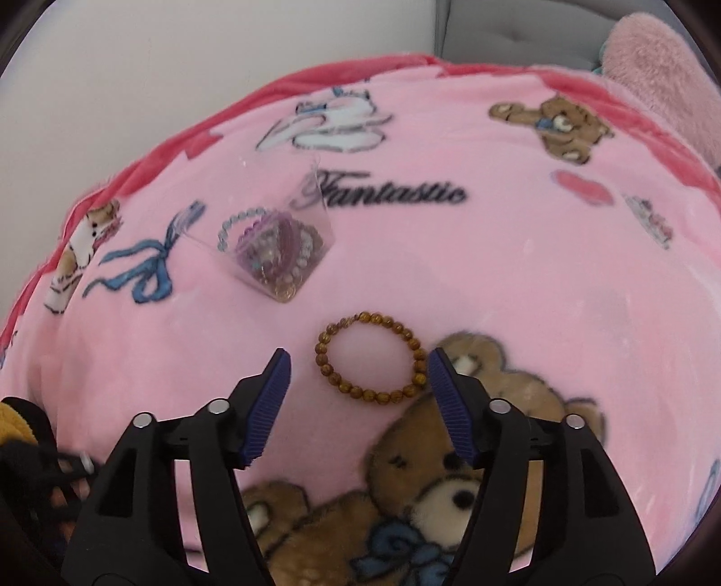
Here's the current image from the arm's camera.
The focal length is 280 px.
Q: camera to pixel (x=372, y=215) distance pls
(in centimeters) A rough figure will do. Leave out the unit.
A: 23
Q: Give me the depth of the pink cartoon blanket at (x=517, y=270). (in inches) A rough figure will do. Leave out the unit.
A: 7
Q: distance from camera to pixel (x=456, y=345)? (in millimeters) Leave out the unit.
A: 160
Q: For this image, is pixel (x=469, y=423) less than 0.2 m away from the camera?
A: yes
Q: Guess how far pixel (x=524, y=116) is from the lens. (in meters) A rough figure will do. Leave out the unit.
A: 0.33
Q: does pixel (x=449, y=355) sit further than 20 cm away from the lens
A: no
